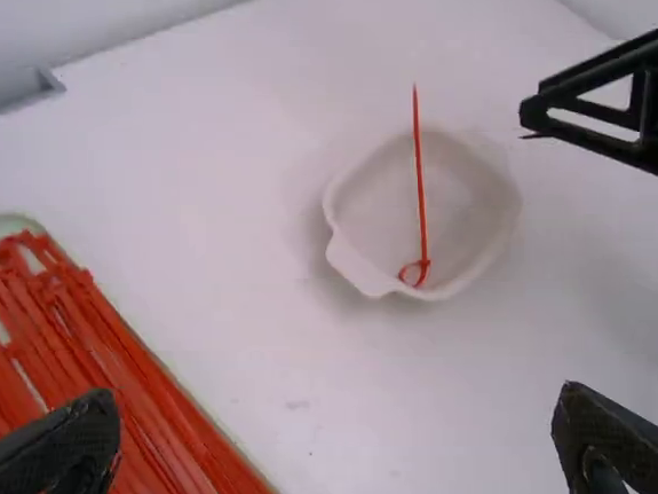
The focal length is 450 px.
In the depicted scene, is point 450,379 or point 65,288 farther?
point 450,379

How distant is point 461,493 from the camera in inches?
12.26

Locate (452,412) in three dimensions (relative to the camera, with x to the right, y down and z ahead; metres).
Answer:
(0.095, 0.127, 0.341)

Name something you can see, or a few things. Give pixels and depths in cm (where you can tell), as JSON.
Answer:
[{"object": "shallow white plastic dish", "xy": [343, 242], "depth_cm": 34.6}, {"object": "thin red plastic cable tie", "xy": [418, 183]}]

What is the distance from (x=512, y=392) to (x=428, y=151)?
0.244m

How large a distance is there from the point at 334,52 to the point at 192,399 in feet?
1.397

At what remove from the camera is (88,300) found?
30.8 cm

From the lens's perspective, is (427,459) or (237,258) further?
(237,258)

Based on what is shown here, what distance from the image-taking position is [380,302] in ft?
1.232

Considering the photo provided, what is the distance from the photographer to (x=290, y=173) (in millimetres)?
424

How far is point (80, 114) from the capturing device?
40.2cm

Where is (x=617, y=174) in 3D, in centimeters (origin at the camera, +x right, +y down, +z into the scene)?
(36.3, -9.1, 55.1)

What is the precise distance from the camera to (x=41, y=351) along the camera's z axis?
0.940 feet

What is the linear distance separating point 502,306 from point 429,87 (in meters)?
0.292

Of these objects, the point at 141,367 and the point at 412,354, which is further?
the point at 412,354

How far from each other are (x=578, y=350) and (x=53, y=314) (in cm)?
42.5

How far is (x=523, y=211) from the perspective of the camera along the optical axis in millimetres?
473

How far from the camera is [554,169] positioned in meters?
0.525
